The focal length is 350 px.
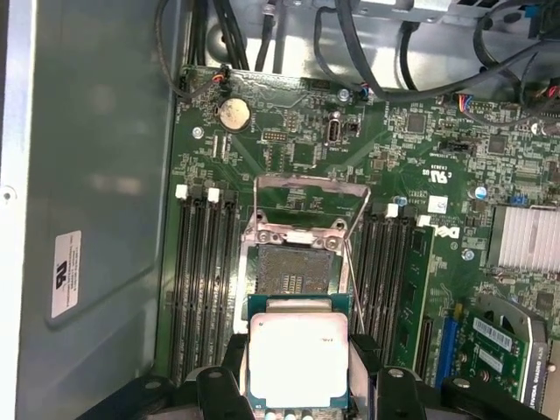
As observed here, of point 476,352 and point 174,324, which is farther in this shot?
point 174,324

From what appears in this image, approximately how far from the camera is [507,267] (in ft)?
0.776

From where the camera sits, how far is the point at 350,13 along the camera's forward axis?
0.163 metres

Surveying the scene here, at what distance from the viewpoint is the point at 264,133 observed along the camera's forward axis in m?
0.235

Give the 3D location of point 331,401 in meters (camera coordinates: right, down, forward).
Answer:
(0.024, 0.083, 0.154)

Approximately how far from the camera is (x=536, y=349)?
0.177m

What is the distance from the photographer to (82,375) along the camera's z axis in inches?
5.98

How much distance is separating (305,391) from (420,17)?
7.01 inches

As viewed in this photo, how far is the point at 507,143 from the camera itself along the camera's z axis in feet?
0.783

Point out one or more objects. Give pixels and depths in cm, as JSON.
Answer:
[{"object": "socket", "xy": [293, 272], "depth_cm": 24.0}]

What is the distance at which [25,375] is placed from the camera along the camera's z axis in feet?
0.369

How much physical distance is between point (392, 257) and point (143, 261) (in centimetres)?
16.3

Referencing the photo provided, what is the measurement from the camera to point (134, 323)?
0.690 feet

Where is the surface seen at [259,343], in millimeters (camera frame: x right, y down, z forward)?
(-8, 55, 149)

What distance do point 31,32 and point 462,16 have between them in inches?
10.56

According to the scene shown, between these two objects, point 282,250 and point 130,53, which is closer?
point 130,53

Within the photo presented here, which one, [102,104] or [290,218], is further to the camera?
[290,218]

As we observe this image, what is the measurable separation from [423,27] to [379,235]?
0.498 feet
